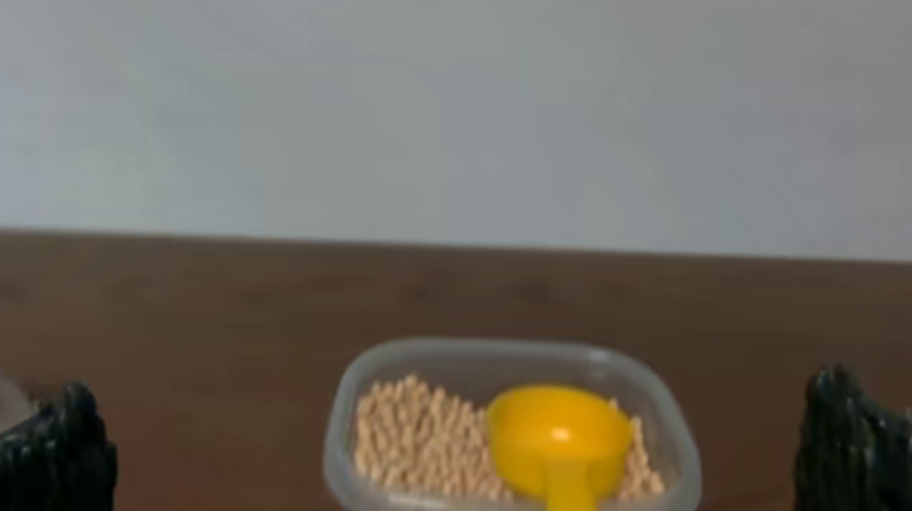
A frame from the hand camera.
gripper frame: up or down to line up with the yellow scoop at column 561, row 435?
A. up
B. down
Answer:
B
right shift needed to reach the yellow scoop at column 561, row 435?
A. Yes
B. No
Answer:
A
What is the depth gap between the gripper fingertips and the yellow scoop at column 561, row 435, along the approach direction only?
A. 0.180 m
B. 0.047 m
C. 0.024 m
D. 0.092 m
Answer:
A
